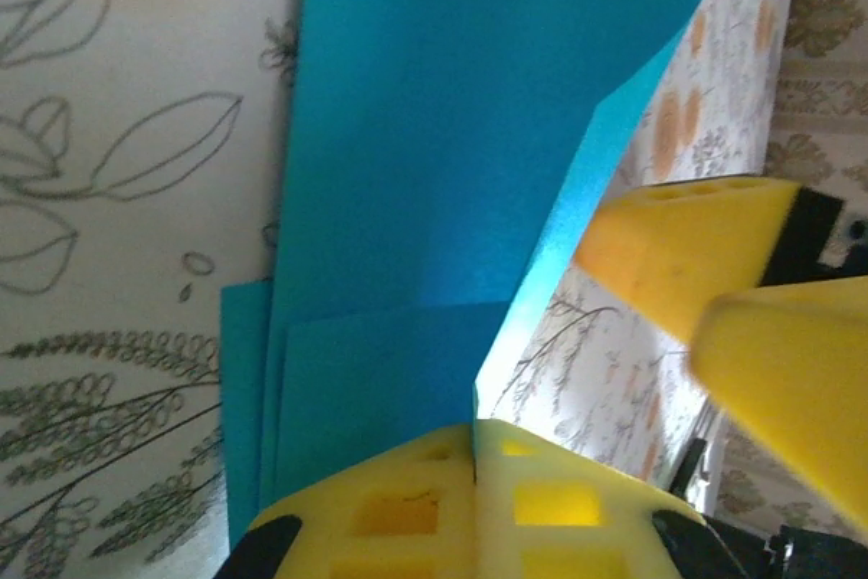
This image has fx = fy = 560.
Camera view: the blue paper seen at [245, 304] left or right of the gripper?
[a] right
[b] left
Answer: b
